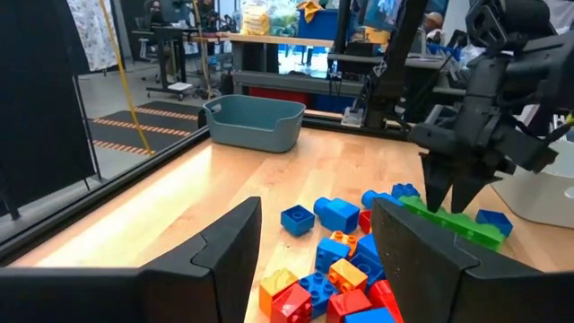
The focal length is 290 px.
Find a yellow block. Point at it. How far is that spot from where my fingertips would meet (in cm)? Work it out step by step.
Where the fingertips would meet: at (316, 215), depth ≈ 11.0 cm
Yellow block: at (273, 283), depth ≈ 25.5 cm
Forward = object depth - fingertip depth = 25.5 - 11.0 = 14.5 cm
Right of the fingertips ≈ -2.4 cm
Down from the fingertips ≈ 8.6 cm
Straight-line distance = sqrt(forward^2 + right^2 + down^2) = sqrt(14.5^2 + (-2.4)^2 + 8.6^2) = 17.0 cm
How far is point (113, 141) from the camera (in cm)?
262.7
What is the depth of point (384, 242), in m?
0.092
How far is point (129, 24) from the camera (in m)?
4.635
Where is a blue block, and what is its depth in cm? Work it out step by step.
Location: (298, 219)
Edge pixels: (288, 210), (308, 230)
Size in pixels = sqrt((308 - 288)^2 + (230 - 210)^2) = 28 px
Actual size ≈ 3.6 cm
Depth = focal length * actual size / size in pixels = 290 * 3.6 / 28 = 37.3 cm
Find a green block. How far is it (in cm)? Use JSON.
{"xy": [482, 233], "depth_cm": 34.6}
